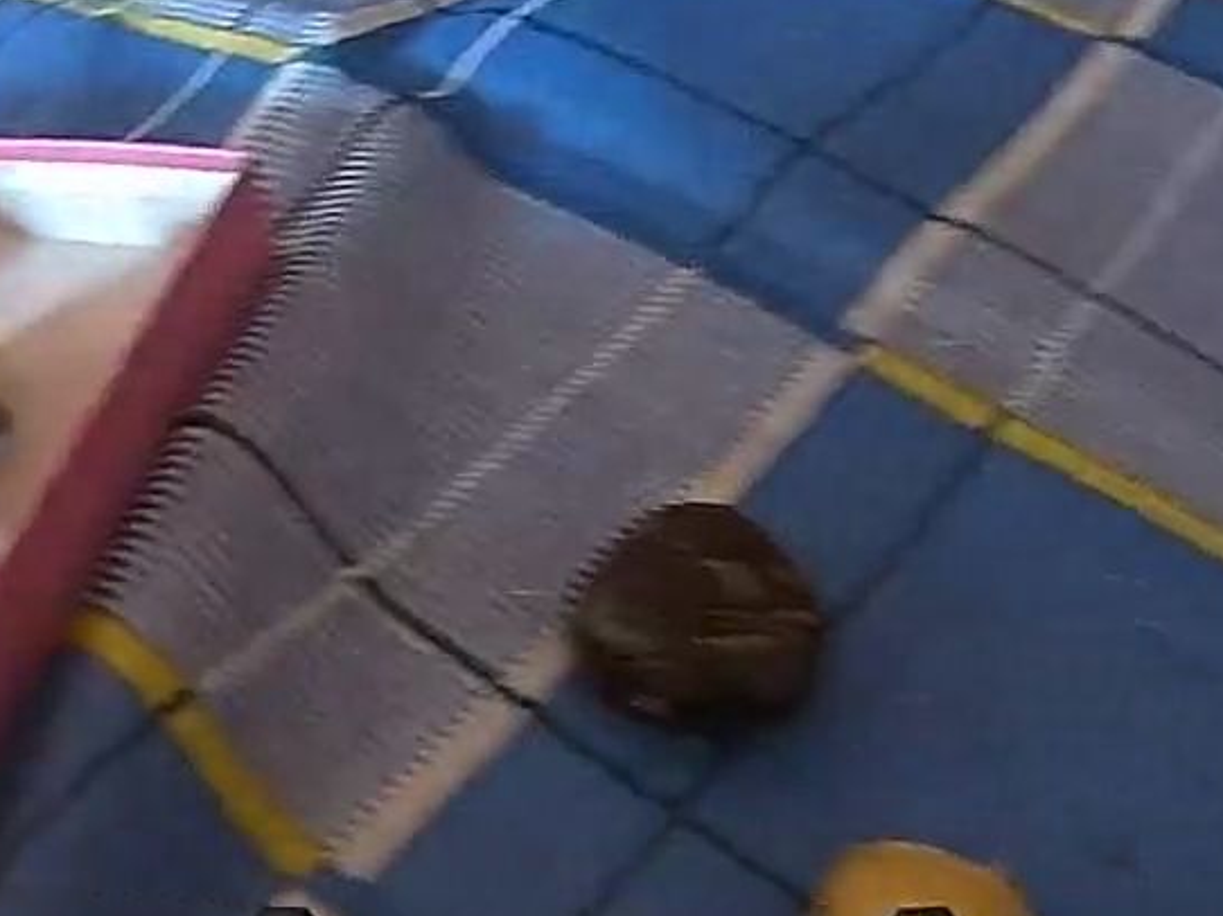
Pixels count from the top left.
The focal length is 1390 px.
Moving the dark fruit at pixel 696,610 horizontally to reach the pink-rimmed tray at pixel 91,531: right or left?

Left.

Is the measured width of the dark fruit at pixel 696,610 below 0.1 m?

Yes.

